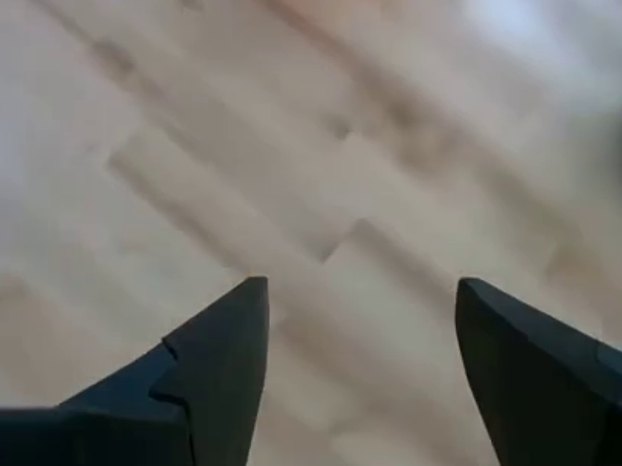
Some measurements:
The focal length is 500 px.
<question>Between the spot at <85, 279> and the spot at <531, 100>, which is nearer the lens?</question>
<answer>spot at <85, 279></answer>
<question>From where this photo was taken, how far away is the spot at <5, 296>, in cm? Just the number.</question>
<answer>32.1</answer>
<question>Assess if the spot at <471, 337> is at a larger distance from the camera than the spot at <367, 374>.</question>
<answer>No</answer>
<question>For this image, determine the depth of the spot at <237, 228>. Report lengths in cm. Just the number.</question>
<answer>34.3</answer>
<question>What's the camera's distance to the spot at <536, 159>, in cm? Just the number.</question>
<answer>37.4</answer>
